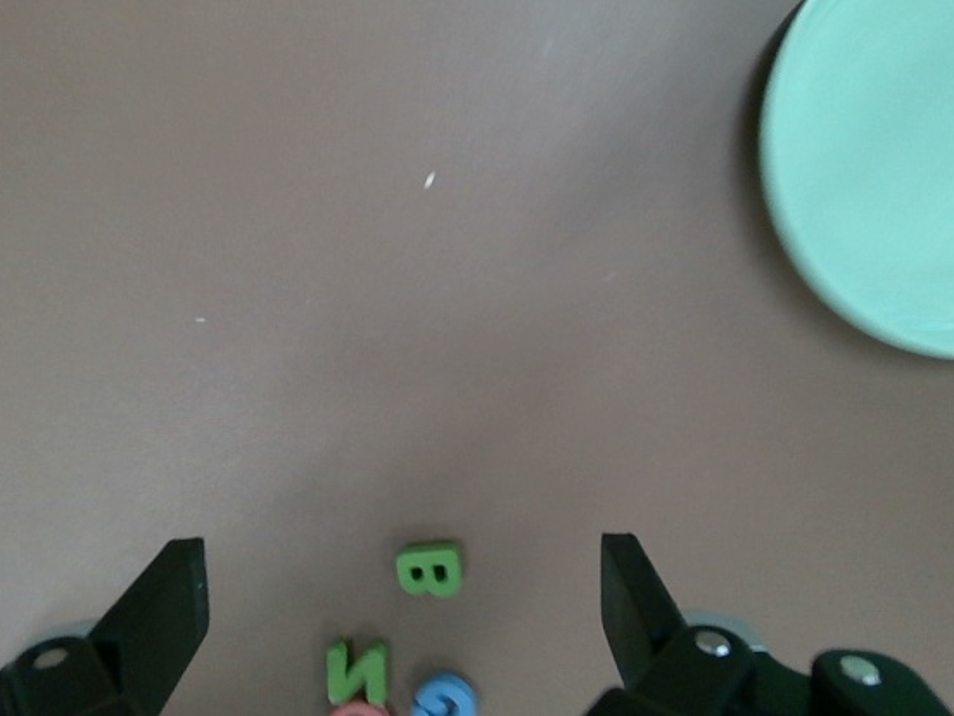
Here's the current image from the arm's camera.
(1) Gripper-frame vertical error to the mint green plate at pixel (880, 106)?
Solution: It's 5.2 inches up in the gripper's frame.
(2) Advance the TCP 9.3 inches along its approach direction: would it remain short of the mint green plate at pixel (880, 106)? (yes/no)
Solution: no
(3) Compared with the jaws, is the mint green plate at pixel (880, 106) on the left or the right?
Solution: Should be right.
